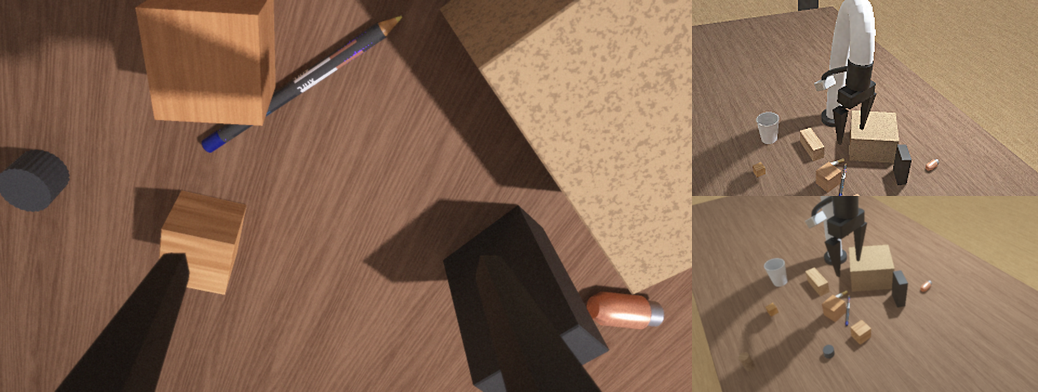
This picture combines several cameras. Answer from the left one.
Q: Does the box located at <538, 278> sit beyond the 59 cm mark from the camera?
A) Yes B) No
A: B
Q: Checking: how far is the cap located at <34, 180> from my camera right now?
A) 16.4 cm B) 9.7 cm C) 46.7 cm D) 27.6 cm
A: D
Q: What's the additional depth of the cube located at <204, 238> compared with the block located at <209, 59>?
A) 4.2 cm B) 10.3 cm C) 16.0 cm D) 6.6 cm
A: D
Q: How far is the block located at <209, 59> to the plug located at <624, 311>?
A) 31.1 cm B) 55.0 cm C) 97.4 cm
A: A
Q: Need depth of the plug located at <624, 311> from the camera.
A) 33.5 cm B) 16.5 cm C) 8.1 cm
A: A
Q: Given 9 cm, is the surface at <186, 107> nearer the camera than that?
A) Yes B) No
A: B
